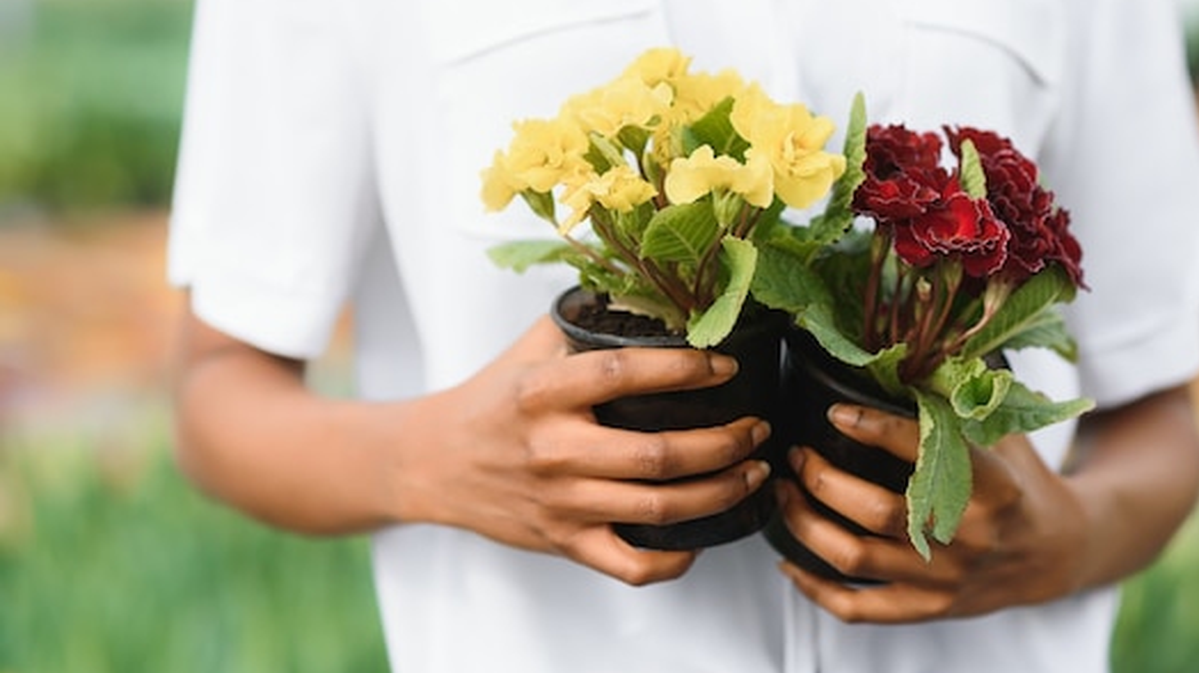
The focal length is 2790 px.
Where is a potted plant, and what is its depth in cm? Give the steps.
Position in the image: (676, 236)
Edge pixels: (648, 53), (721, 539)
Size in pixels = sqrt((721 - 648)^2 + (539 - 53)^2) = 491 px
Actual size ≈ 20.5 cm
Distance = focal length * actual size / size in pixels = 2790 * 20.5 / 491 = 116.5 cm
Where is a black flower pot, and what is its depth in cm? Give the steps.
Position in the image: (692, 415)
Edge pixels: (582, 289), (744, 536)
Size in pixels = sqrt((744 - 582)^2 + (536 - 289)^2) = 295 px
Actual size ≈ 12.8 cm
Distance = focal length * actual size / size in pixels = 2790 * 12.8 / 295 = 121.1 cm
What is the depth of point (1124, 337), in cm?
144.4
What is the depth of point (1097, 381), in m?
1.452
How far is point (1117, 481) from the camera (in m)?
1.436
